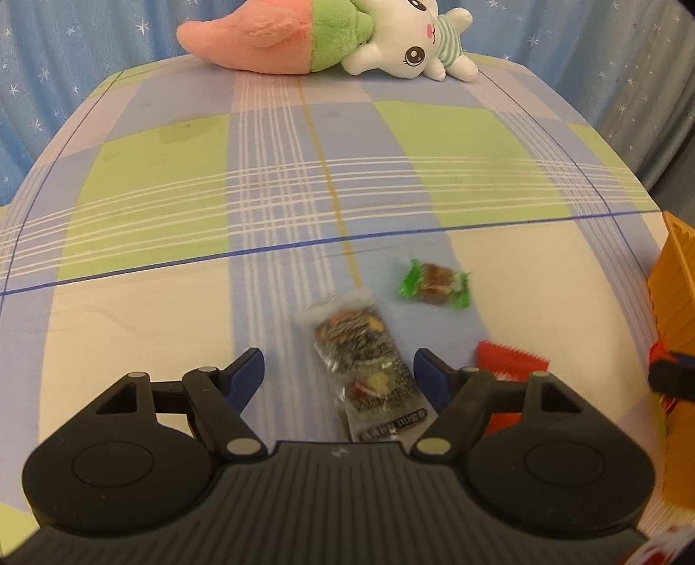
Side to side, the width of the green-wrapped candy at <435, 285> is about 2.4 cm.
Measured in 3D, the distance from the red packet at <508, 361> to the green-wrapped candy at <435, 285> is 6.2 cm.
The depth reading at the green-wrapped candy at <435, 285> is 18.2 cm.
